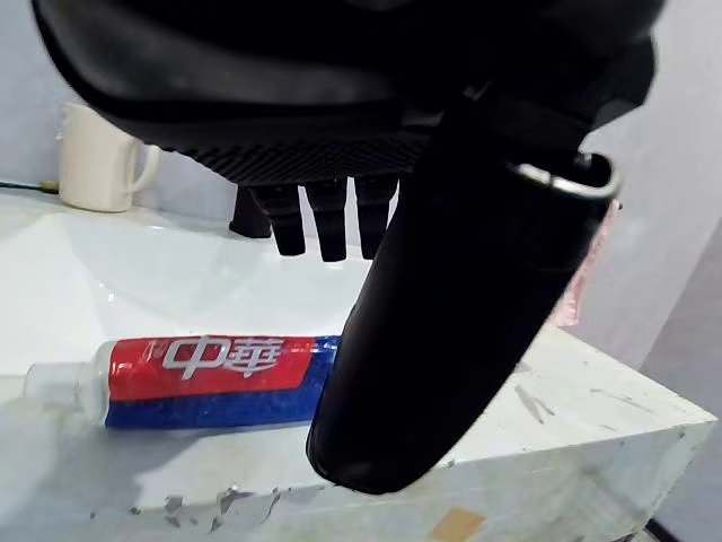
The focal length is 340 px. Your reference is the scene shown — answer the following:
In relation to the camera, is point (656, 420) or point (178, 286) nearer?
point (656, 420)

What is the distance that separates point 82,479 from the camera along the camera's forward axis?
0.415ft

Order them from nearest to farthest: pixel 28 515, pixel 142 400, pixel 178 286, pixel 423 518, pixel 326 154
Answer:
pixel 326 154 < pixel 28 515 < pixel 142 400 < pixel 423 518 < pixel 178 286

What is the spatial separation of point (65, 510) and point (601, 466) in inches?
13.71

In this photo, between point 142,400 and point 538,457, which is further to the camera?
point 538,457

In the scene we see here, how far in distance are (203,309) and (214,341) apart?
350mm

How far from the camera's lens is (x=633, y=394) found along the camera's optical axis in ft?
1.187

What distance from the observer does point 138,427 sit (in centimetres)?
15.2

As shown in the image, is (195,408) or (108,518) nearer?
(108,518)

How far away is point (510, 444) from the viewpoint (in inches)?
8.89

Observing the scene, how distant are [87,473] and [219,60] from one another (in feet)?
0.521

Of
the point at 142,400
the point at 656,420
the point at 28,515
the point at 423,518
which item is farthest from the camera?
the point at 656,420

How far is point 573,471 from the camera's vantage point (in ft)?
0.873

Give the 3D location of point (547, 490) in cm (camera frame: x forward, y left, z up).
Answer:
(26.3, -13.3, -15.7)

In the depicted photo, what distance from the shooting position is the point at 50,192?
45.4 centimetres

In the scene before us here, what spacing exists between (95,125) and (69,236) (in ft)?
0.481

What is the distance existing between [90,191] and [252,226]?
19.5 centimetres

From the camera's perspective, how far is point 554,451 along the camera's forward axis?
0.241 metres

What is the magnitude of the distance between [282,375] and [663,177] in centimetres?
106.6

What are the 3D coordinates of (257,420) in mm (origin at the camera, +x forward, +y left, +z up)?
(175, 60, -69)

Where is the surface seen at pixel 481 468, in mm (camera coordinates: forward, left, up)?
(215, -67, -114)

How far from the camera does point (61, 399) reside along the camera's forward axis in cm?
15.1

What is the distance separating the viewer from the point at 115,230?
420mm
